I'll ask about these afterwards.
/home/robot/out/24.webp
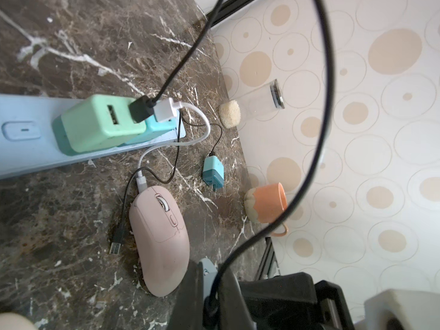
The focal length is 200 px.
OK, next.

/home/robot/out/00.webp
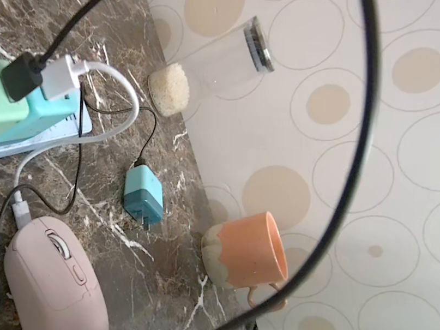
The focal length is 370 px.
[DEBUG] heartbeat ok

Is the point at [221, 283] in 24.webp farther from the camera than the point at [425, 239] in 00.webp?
no
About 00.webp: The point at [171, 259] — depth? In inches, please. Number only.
17.0
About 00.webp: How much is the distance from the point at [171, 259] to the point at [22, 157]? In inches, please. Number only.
9.5
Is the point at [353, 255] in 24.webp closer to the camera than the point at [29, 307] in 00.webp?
no
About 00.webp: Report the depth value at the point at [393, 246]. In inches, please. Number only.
26.3
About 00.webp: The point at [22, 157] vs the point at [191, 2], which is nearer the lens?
point at [22, 157]
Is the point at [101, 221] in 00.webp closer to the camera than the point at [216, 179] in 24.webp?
yes
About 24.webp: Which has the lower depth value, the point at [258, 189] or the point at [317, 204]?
point at [258, 189]
